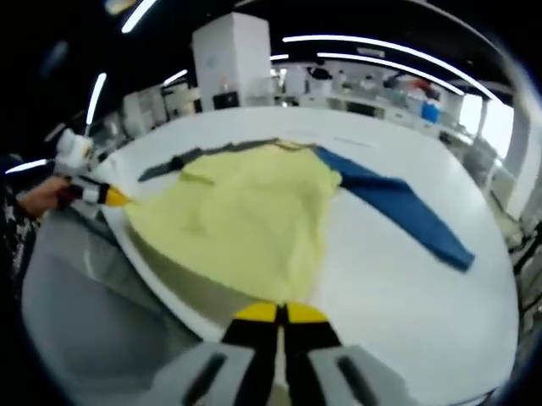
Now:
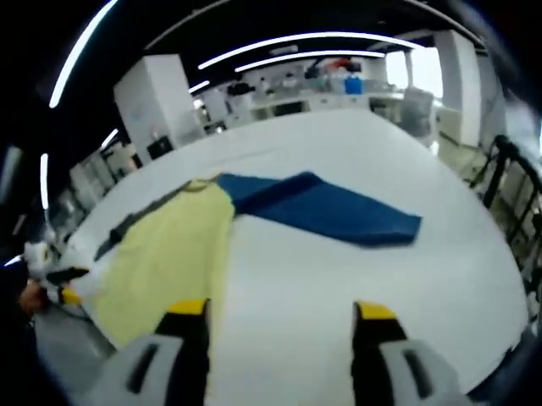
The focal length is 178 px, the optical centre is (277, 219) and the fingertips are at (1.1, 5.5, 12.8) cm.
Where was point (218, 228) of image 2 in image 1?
[320, 193]
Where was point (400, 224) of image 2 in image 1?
[462, 254]
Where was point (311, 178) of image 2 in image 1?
[403, 185]
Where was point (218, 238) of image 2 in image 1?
[321, 202]
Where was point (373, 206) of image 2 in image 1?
[446, 231]
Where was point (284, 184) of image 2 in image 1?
[383, 180]
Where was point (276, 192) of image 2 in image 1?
[374, 183]
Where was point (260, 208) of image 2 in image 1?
[359, 190]
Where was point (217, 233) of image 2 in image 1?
[318, 196]
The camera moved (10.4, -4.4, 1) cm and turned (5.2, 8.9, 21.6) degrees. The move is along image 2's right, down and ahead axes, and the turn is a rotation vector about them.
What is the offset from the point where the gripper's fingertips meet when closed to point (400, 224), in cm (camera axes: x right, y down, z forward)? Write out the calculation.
Match in image 1: (462, 254)
Lens distortion: too large to triangulate
Depth by eye ≈ 19.6 cm
Right of the camera ≈ 16.3 cm
Down from the camera ≈ 0.6 cm
From the fingertips = (right, down, depth) − fingertips = (16.3, 0.6, 19.6) − (1.1, 5.5, 12.8) = (15.2, -4.9, 6.8) cm
Between the fingers? no
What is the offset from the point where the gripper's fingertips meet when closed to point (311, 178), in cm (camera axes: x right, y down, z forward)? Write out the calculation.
Match in image 1: (403, 185)
Lens distortion: too large to triangulate
Depth by eye ≈ 30.1 cm
Right of the camera ≈ 5.8 cm
Down from the camera ≈ -7.2 cm
From the fingertips = (right, down, depth) − fingertips = (5.8, -7.2, 30.1) − (1.1, 5.5, 12.8) = (4.7, -12.7, 17.3) cm
Between the fingers? no
